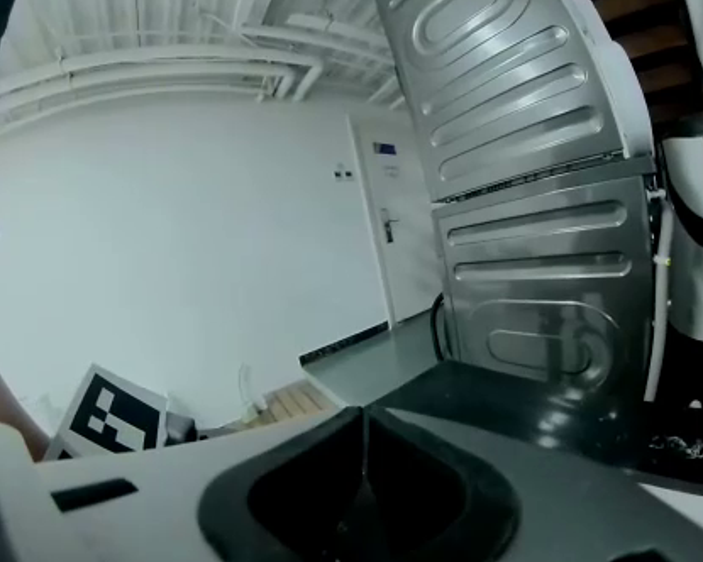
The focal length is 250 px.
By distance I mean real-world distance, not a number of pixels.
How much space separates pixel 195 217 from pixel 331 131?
1341mm

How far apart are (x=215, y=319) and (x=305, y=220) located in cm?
97.9

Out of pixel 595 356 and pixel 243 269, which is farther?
pixel 243 269

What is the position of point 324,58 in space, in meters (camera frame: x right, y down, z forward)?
(-0.231, -1.727, 1.623)

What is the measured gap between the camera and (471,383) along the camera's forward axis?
335 millimetres

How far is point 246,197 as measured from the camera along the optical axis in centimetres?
175.2

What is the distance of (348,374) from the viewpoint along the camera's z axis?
1.644 meters

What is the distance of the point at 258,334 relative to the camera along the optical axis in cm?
178.8

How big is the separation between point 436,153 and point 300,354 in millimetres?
1726

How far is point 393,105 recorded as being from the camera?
2.369 meters

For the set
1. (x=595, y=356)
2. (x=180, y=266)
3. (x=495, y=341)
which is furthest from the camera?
(x=180, y=266)

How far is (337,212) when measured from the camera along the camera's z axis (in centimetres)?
210.1

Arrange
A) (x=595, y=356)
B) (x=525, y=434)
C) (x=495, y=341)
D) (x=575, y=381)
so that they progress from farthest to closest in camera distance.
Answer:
(x=495, y=341) > (x=575, y=381) > (x=595, y=356) > (x=525, y=434)

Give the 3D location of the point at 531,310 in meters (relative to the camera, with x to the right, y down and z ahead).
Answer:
(0.401, 0.067, 0.496)

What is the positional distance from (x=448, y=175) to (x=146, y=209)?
1.820 m

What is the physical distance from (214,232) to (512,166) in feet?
5.760

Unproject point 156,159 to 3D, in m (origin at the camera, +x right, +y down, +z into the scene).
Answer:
(-1.345, -0.827, 1.444)

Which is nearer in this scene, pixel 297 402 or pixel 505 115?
pixel 505 115

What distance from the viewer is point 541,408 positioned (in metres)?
0.242

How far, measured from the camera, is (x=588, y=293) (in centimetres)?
38.3

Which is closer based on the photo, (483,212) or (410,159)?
(483,212)

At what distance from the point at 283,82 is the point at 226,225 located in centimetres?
120.0

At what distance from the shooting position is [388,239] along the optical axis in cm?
234.2
